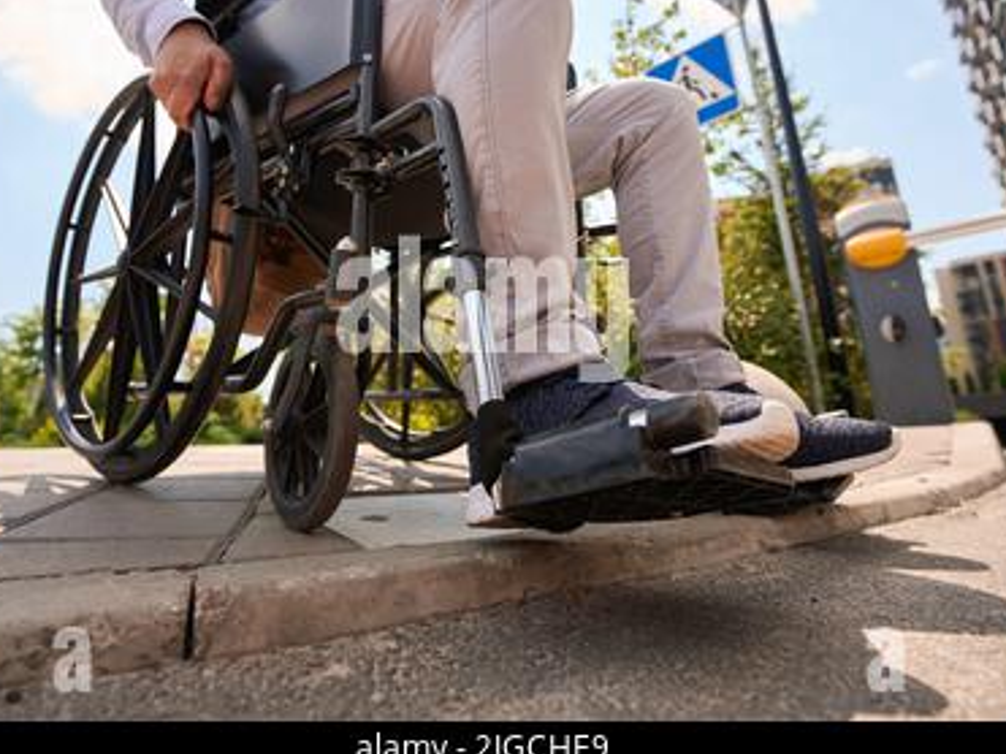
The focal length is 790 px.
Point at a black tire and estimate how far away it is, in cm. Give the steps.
Position in the image: (147, 286)
Opposite edges: (115, 481), (142, 80)
Size in the image = √((142 − 115)² + (481 − 80)²) = 402 px
True size ≈ 60.0 cm
Depth = focal length × true size / size in the image = 790 × 60.0 / 402 = 117.9 cm
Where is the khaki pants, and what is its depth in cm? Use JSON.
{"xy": [562, 158], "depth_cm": 72.1}
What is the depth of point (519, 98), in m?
0.700
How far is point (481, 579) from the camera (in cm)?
64.4
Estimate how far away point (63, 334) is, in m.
1.349
